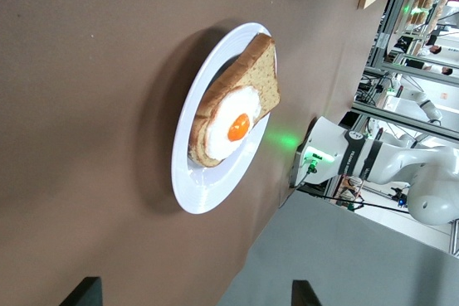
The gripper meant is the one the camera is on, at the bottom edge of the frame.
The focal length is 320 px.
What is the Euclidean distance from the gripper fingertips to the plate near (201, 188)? Looks like 8.8 in.
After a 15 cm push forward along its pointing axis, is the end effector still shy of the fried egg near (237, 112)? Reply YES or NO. YES
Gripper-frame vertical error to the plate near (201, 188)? The gripper should go 1.1 in up.
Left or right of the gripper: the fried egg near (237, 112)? Pretty sure it's right.
